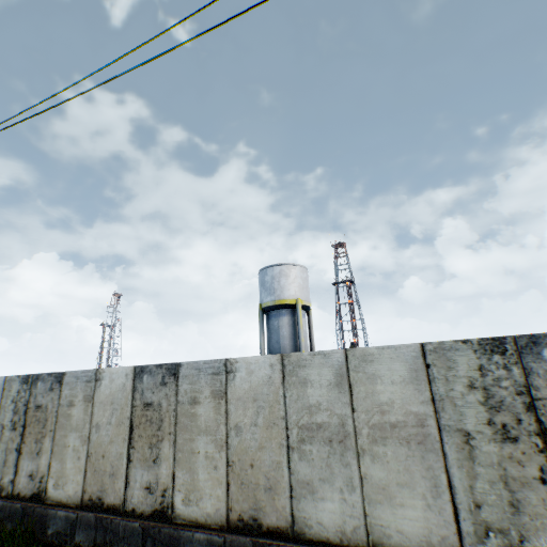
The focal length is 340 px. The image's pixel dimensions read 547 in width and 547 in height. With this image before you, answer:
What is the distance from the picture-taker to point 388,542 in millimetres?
5119

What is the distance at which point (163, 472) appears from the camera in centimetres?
676

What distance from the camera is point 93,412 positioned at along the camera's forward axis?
25.8 feet

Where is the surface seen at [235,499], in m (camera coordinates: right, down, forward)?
(-0.70, 4.06, 6.09)

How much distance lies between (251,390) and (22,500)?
665 cm

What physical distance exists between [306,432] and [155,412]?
3.36 meters

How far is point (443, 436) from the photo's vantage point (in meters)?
5.25

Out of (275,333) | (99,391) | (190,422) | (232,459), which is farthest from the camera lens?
(275,333)

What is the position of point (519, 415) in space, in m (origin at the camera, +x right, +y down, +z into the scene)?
(3.41, 1.99, 5.01)

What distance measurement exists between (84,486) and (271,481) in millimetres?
4545

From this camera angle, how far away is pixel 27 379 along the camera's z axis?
9099 mm

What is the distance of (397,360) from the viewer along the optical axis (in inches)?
227

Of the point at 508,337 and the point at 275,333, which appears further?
the point at 275,333

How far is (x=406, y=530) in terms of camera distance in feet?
16.7

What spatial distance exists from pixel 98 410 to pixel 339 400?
5.68 meters

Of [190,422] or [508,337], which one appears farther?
[190,422]

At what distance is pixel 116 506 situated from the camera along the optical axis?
693 cm

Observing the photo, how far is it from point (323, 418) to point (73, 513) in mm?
6067

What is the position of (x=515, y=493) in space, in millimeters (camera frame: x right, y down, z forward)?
(3196, 2940, 4781)

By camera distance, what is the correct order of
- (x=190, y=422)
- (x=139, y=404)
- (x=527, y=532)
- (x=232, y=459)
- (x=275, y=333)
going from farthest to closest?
(x=275, y=333) > (x=139, y=404) > (x=190, y=422) > (x=232, y=459) > (x=527, y=532)

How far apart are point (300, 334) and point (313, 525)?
1968 cm

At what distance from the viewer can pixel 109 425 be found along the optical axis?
24.9 ft

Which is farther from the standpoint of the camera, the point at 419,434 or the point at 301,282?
the point at 301,282
